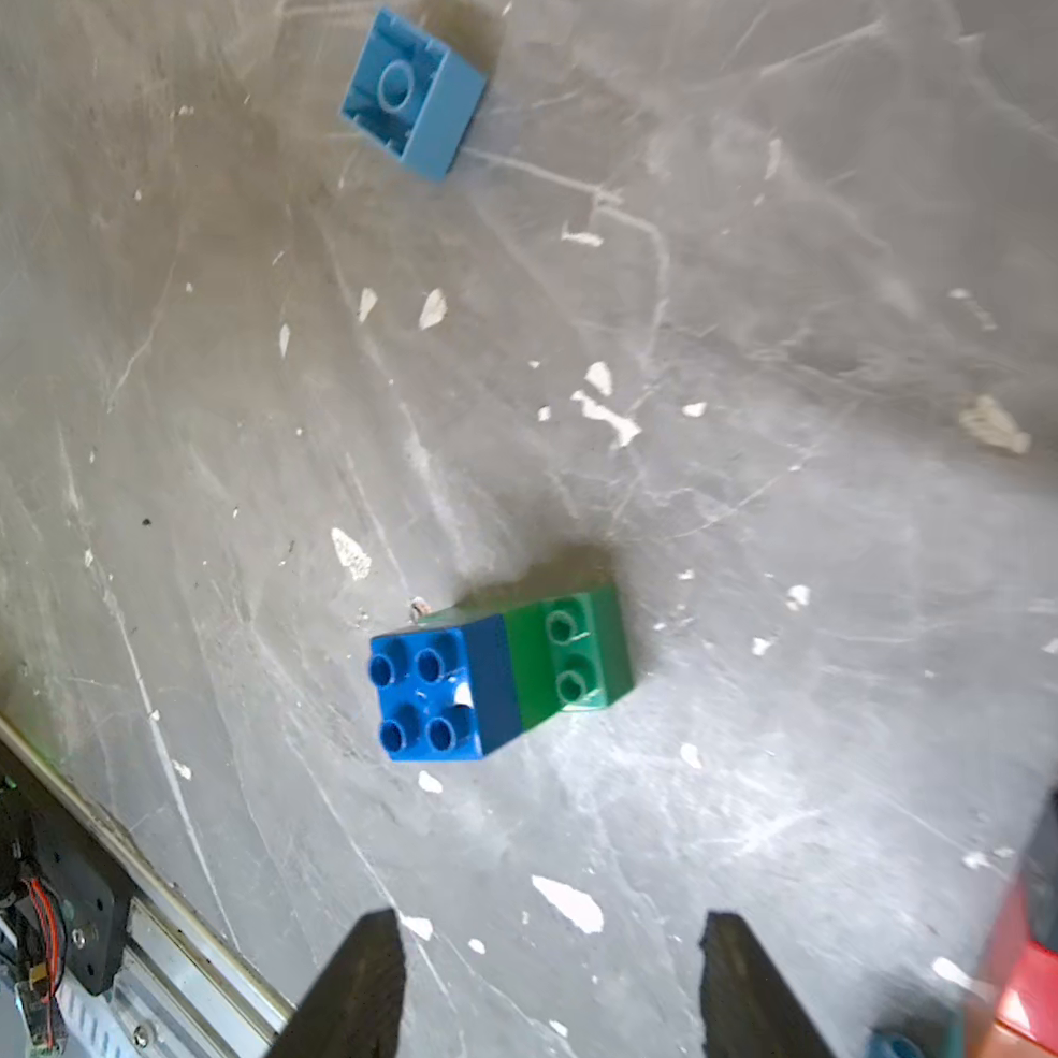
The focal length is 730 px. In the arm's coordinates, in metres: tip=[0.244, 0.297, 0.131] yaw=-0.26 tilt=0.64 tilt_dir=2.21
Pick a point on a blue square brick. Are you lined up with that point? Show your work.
Blue square brick: pixel (416, 91)
Where the gripper would land if lowered vertically: (766, 703)
Gap right in the image ~ -0.103 m
Gap up in the image ~ 0.167 m
Image right, in the arm's axes = (cos(yaw), sin(yaw)) = (cos(-0.26), sin(-0.26)) = (0.966, -0.257)
Image up, in the arm's axes = (-sin(yaw), cos(yaw)) = (0.257, 0.966)
Move = gap right * image right + gap up * image up = -0.103 * (0.966, -0.257) + 0.167 * (0.257, 0.966) = (-0.057, 0.188) m
Target = tip + move = (0.244, 0.297) + (-0.057, 0.188) = (0.187, 0.485) m
Length of the move = sqrt((-0.057)**2 + 0.188**2) = 0.196 m
Lined up (within 0.02 m)? 0.196 >= 0.02, so no
